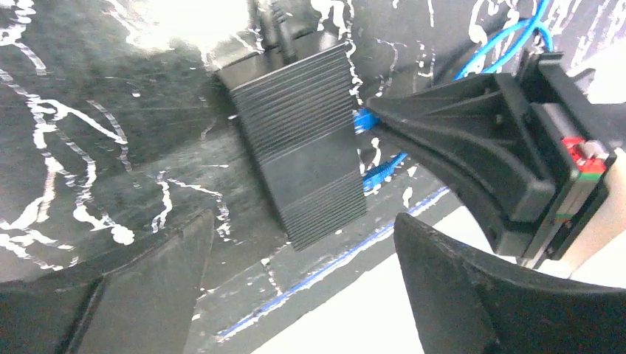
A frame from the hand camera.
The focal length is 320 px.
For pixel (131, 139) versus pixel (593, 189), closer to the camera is pixel (593, 189).
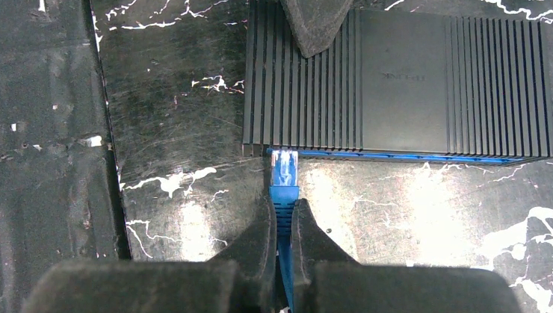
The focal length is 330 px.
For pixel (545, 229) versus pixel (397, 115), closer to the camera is pixel (397, 115).
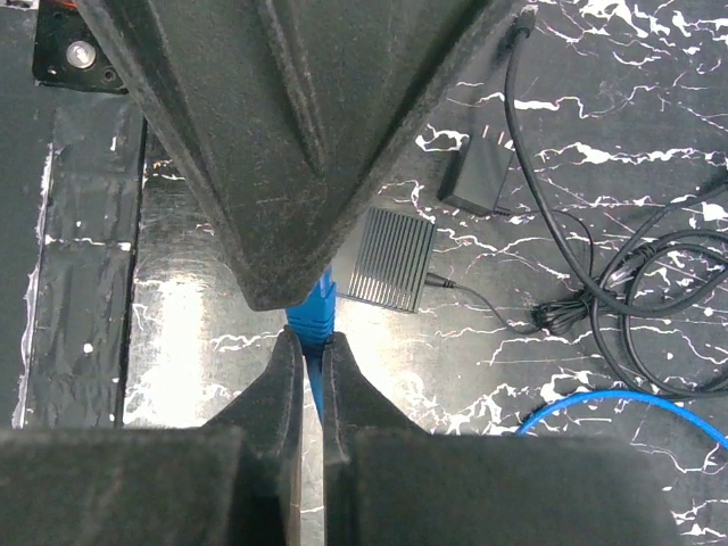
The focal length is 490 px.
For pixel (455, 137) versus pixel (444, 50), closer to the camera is pixel (444, 50).
